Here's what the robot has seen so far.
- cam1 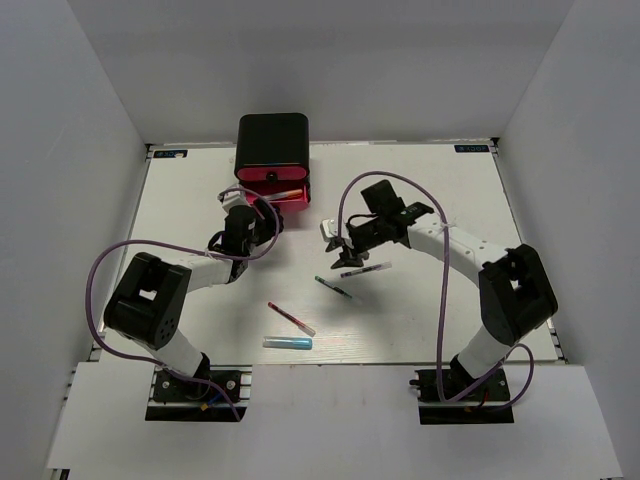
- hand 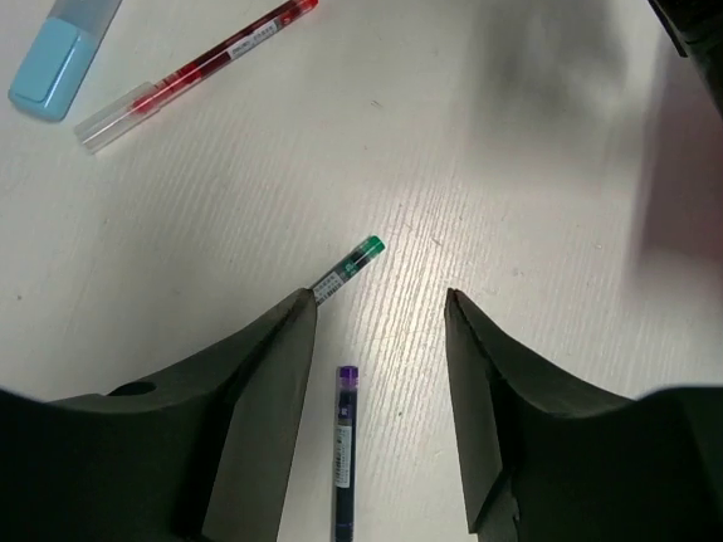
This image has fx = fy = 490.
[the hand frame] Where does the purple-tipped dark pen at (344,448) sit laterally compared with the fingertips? About 22 mm left, I think.
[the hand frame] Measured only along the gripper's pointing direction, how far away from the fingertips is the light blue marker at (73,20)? 150 mm or so.
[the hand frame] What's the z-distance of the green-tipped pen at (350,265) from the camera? The depth is 254 mm.
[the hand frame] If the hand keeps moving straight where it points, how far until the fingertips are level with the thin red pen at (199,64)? Something like 148 mm.
